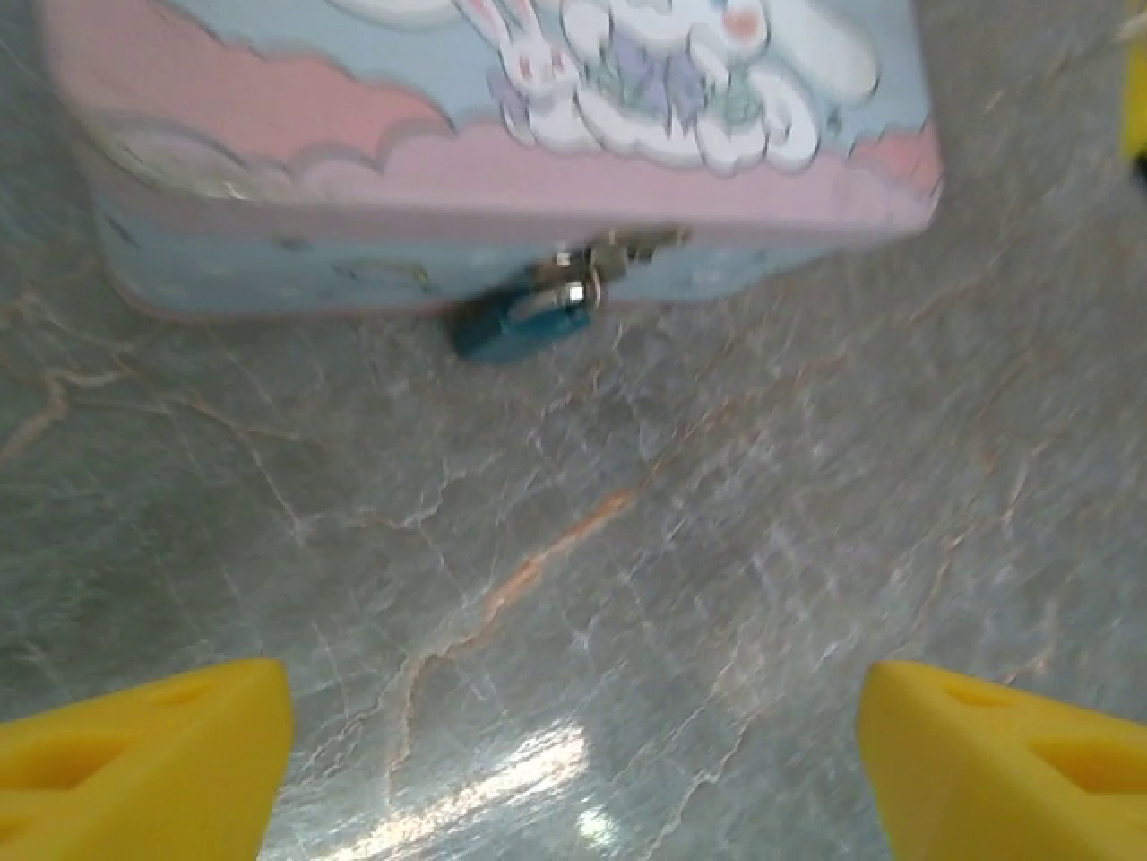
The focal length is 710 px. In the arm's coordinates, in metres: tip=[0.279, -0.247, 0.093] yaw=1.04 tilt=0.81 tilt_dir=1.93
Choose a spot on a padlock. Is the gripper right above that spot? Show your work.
Padlock: at (520, 320)
Going straight down, the gripper lands at: (382, 630)
Gap right in the image ≈ 0.019 m
Gap up in the image ≈ 0.068 m
Image right, in the arm's axes = (cos(yaw), sin(yaw)) = (cos(1.04), sin(1.04)) = (0.506, 0.862)
Image up, in the arm's axes = (-sin(yaw), cos(yaw)) = (-0.862, 0.506)
Move = gap right * image right + gap up * image up = 0.019 * (0.506, 0.862) + 0.068 * (-0.862, 0.506) = (-0.049, 0.051) m
New position = tip + move = (0.279, -0.247) + (-0.049, 0.051) = (0.230, -0.196) m
Distance to move = sqrt((-0.049)^2 + 0.051^2) = 0.071 m
Lined up (within 0.02 m)? 0.071 >= 0.02, so no
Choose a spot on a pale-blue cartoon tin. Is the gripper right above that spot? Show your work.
Pale-blue cartoon tin: at (538, 108)
Going straight down, the gripper lands at: (382, 630)
Gap right in the image ≈ -0.002 m
Gap up in the image ≈ 0.087 m
Image right, in the arm's axes = (cos(yaw), sin(yaw)) = (cos(1.04), sin(1.04)) = (0.506, 0.862)
Image up, in the arm's axes = (-sin(yaw), cos(yaw)) = (-0.862, 0.506)
Move = gap right * image right + gap up * image up = -0.002 * (0.506, 0.862) + 0.087 * (-0.862, 0.506) = (-0.076, 0.042) m
New position = tip + move = (0.279, -0.247) + (-0.076, 0.042) = (0.203, -0.205) m
Distance to move = sqrt((-0.076)^2 + 0.042^2) = 0.087 m
Lined up (within 0.02 m)? 0.087 >= 0.02, so no
